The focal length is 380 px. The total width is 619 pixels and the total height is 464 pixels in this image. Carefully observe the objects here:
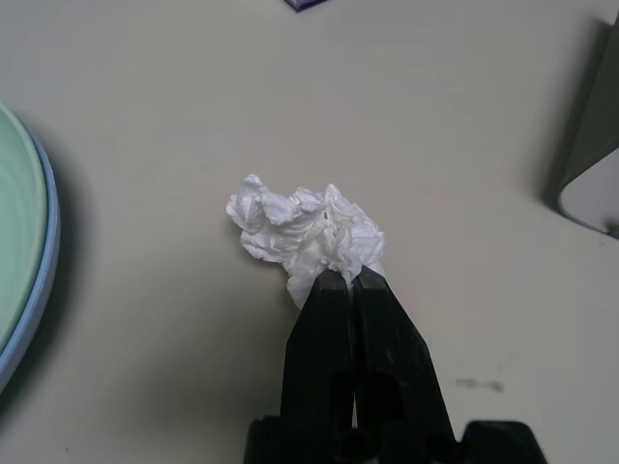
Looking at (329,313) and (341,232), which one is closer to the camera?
(329,313)

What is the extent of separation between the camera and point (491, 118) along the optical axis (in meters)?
0.188

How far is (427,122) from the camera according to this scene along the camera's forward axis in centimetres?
18.7

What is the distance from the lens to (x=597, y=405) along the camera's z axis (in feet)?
0.417

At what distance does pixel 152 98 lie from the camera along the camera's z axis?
0.195m

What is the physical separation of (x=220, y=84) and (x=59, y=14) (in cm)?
12.1

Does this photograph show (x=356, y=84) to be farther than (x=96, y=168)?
Yes

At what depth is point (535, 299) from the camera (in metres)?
0.145

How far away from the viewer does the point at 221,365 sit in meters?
0.134

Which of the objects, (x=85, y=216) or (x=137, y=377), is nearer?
(x=137, y=377)

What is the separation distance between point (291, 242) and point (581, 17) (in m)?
0.240

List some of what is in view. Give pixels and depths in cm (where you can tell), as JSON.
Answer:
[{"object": "pale green round plate", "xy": [14, 217], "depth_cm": 14.1}, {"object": "pale blue round plate", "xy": [44, 261], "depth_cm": 12.5}, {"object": "small crumpled white tissue wad", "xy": [308, 232], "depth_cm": 12.1}, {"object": "grey open glasses case", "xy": [598, 145]}, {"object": "plain beige matte table", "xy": [174, 290], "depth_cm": 14.7}]

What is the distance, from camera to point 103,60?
208 mm

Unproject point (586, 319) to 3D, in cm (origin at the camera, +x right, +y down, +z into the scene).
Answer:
(10.4, 3.1, 14.1)

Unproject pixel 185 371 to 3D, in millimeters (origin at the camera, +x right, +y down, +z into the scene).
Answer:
(-43, 48, 133)

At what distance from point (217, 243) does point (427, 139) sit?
11.0cm

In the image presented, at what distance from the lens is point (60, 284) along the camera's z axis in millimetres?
148

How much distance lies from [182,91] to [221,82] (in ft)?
0.069
